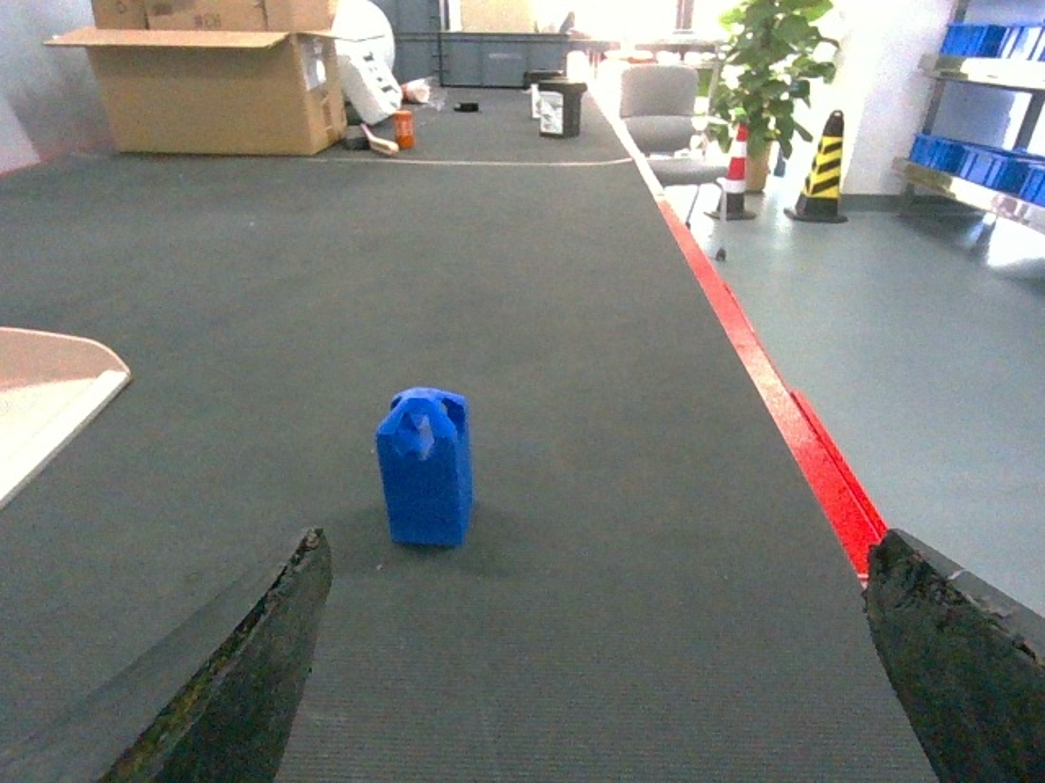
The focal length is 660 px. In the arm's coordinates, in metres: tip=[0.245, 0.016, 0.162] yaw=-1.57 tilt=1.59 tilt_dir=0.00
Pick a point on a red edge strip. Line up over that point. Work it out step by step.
Red edge strip: at (854, 517)
Going straight down, the gripper lands: below the picture
Gap right in the picture ≈ 0.196 m
Gap up in the picture ≈ 0.261 m
Picture right, in the arm's axes = (cos(yaw), sin(yaw)) = (cos(-1.57), sin(-1.57)) = (0.001, -1.000)
Picture up, in the arm's axes = (-sin(yaw), cos(yaw)) = (1.000, 0.001)
Move = gap right × picture right + gap up × picture up = 0.196 × (0.001, -1.000) + 0.261 × (1.000, 0.001) = (0.261, -0.196) m
New position = tip + move = (0.245, 0.016) + (0.261, -0.196) = (0.506, -0.180) m
Distance to move = √(0.261² + (-0.196)²) = 0.326 m
Lined up before moving (within 0.02 m)? 0.326 ≥ 0.02, so no
